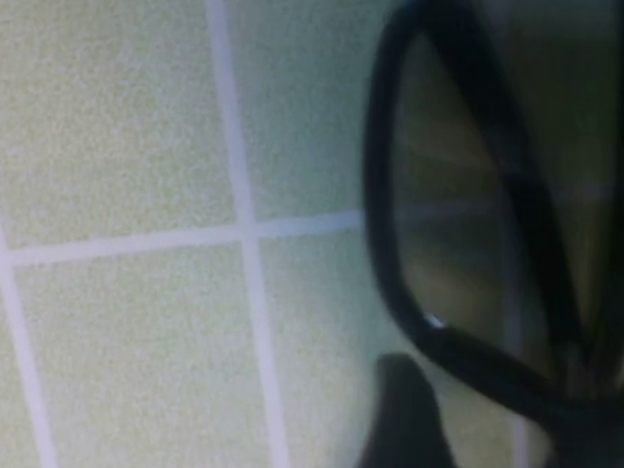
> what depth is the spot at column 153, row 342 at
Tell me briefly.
Along the camera's viewing axis, the spot at column 153, row 342 is 14.5 cm out.
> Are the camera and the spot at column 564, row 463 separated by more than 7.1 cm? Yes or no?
yes
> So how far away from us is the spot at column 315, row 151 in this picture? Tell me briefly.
The range from the camera to the spot at column 315, row 151 is 13.8 cm.
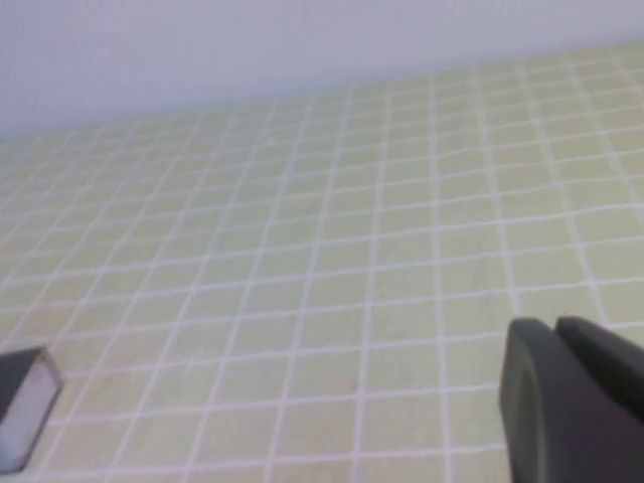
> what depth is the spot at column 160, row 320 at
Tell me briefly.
Along the camera's viewing axis, the spot at column 160, row 320 is 50.2 cm out.
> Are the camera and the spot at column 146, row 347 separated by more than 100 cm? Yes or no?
no
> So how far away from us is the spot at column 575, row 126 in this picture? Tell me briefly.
The range from the camera to the spot at column 575, row 126 is 63.6 cm.
